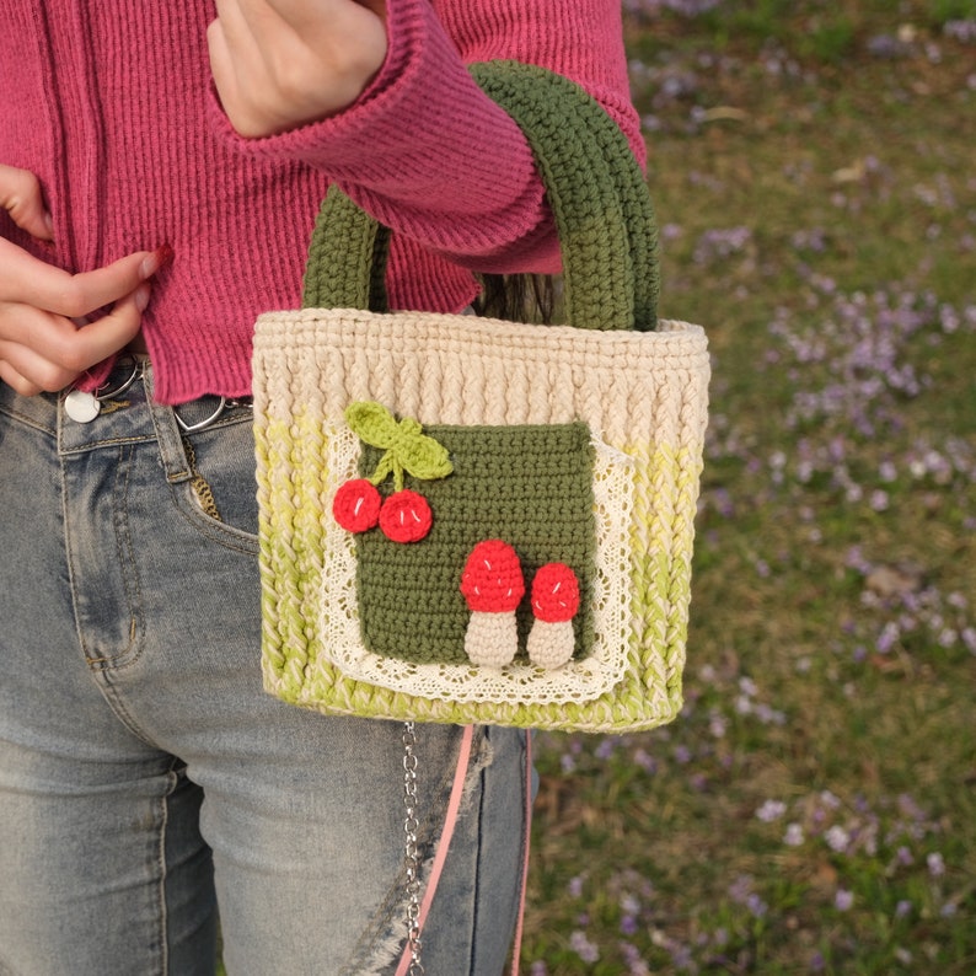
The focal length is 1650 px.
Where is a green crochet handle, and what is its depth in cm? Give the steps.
Pixel: (573, 198)
Opposite edges: (310, 247), (647, 191)
Size in pixels = sqrt((647 - 310)^2 + (247 - 191)^2) = 342 px
Physical size ≈ 15.5 cm
Distance = focal length * physical size / size in pixels = 1650 * 15.5 / 342 = 74.8 cm
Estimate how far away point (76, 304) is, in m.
0.79
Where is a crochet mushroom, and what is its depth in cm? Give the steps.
Pixel: (492, 602)
Opposite edges: (491, 666), (493, 539)
Size in pixels = sqrt((493 - 491)^2 + (666 - 539)^2) = 127 px
Physical size ≈ 5.8 cm
Distance = focal length * physical size / size in pixels = 1650 * 5.8 / 127 = 75.4 cm
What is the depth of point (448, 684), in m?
0.78
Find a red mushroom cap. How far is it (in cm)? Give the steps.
Pixel: (493, 578)
Opposite edges: (493, 539), (493, 612)
Size in pixels = 612 - 539 = 73 px
Physical size ≈ 3.3 cm
Distance = focal length * physical size / size in pixels = 1650 * 3.3 / 73 = 74.6 cm
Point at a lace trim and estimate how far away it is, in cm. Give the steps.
Pixel: (472, 676)
Opposite edges: (322, 602), (629, 605)
Size in pixels = sqrt((629 - 322)^2 + (605 - 602)^2) = 307 px
Physical size ≈ 14.4 cm
Distance = focal length * physical size / size in pixels = 1650 * 14.4 / 307 = 77.4 cm
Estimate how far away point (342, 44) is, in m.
0.63
